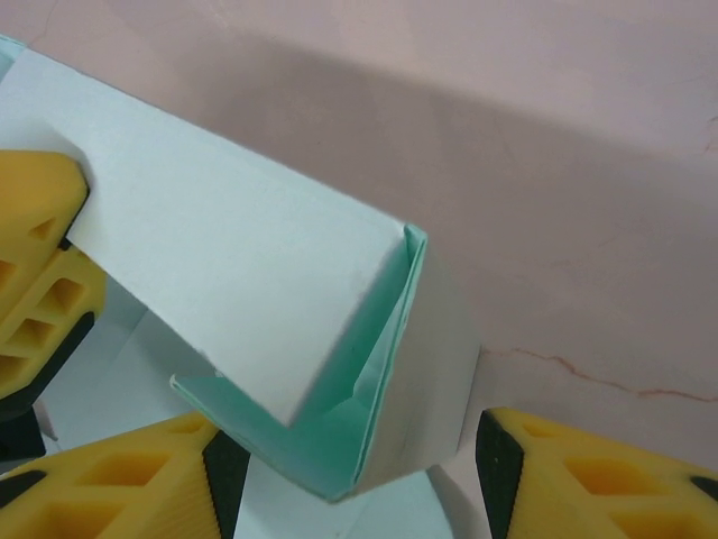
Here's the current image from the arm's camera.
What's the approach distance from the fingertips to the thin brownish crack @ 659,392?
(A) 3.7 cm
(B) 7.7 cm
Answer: A
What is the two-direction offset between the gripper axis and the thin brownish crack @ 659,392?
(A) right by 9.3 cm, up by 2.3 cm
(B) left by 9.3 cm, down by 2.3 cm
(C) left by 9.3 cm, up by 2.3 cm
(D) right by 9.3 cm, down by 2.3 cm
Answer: D
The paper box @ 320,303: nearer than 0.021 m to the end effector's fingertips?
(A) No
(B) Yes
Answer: A
